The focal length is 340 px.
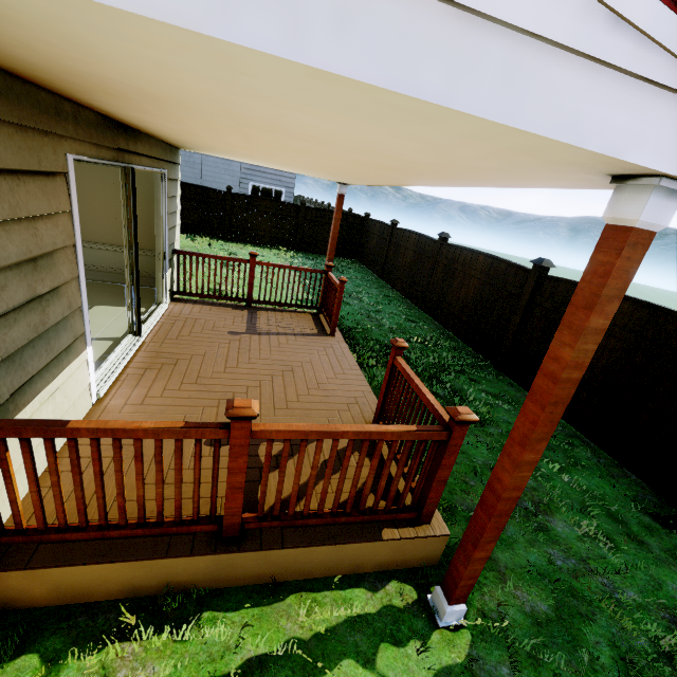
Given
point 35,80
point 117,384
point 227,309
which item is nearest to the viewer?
point 35,80

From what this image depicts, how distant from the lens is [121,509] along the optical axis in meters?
2.01

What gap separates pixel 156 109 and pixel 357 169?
1.84 m

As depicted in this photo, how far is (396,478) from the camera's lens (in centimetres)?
240

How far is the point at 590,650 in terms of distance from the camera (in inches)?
93.2

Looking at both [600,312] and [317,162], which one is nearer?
[600,312]

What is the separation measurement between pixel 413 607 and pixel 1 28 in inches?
141

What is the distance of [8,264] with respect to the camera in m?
1.93

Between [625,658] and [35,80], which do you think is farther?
[625,658]

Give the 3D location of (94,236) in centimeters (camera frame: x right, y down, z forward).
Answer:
(-432, -181, 600)

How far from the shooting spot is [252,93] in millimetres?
1271

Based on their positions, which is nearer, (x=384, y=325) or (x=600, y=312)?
(x=600, y=312)

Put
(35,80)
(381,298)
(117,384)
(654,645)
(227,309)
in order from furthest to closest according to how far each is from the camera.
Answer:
(381,298) > (227,309) > (117,384) > (654,645) > (35,80)

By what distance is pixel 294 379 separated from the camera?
4316 millimetres

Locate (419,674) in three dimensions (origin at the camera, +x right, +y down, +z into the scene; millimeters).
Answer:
(494, 2048, 2064)

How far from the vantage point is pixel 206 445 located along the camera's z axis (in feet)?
9.79

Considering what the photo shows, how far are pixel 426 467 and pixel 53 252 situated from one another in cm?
305

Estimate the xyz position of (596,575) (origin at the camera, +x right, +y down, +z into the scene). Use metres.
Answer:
(2.22, 2.04, 2.91)

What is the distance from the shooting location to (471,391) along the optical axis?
568 centimetres

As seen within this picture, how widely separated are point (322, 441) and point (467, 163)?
180 centimetres

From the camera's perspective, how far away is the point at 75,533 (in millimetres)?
1987

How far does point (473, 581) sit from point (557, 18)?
283 centimetres

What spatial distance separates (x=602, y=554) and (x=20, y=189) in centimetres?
530
